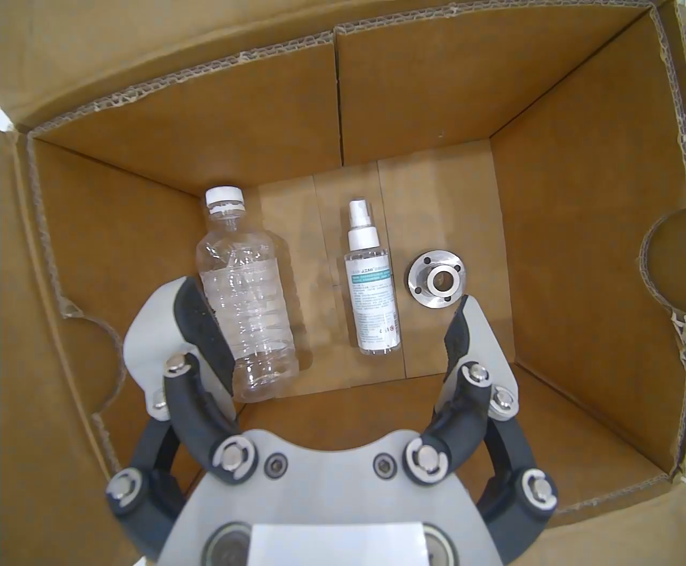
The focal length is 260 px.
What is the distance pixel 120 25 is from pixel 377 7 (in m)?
0.095

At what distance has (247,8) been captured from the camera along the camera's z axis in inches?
3.30

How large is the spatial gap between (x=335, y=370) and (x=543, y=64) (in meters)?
0.278

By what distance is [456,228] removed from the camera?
0.247 m

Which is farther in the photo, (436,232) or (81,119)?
(436,232)

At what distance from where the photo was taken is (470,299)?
114 millimetres

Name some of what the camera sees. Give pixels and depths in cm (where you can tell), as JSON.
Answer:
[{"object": "small white spray bottle", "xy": [370, 290], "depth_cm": 22.2}, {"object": "clear plastic bottle", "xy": [246, 300]}, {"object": "round metal flange", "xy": [435, 279], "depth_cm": 24.6}]

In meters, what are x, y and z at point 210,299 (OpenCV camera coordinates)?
(-0.104, 0.012, 0.213)

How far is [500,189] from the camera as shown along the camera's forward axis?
0.236 m

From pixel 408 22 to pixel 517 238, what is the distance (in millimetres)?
201

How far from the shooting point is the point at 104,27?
8.1 centimetres

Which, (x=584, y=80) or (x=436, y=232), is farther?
(x=436, y=232)

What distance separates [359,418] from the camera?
0.222m

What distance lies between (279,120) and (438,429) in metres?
0.165

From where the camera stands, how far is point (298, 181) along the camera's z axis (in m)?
0.248

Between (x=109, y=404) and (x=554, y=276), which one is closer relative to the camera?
(x=109, y=404)

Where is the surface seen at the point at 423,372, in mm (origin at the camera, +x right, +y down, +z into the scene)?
(94, 90, 265)

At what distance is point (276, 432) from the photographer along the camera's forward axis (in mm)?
223
